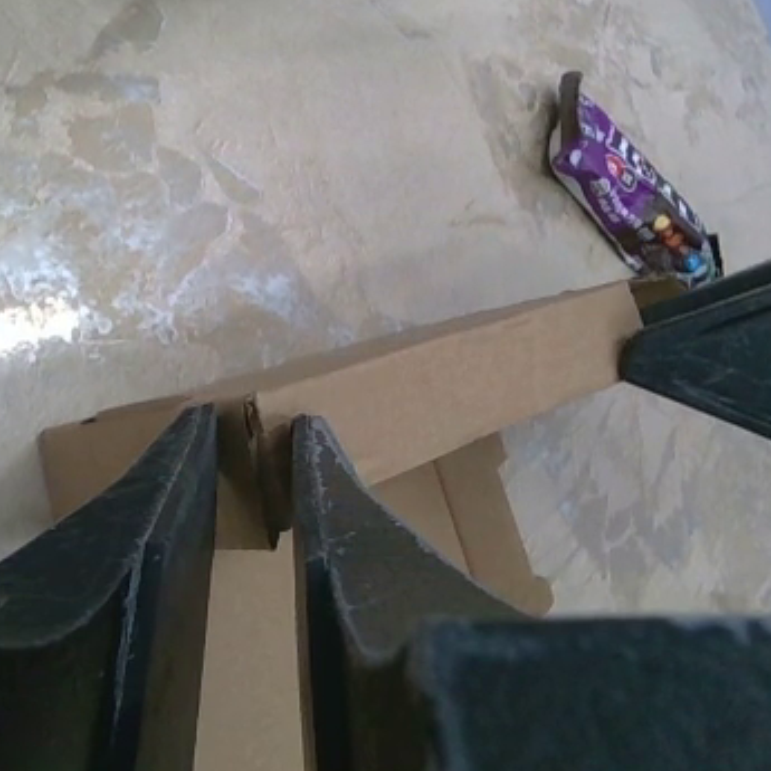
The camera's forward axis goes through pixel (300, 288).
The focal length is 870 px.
Q: Compute the offset of the small purple packet from the fingertips (where they meet when closed) in the camera frame, x right, y down, z forward, in centimeters.
A: (15.1, -6.2, 22.8)
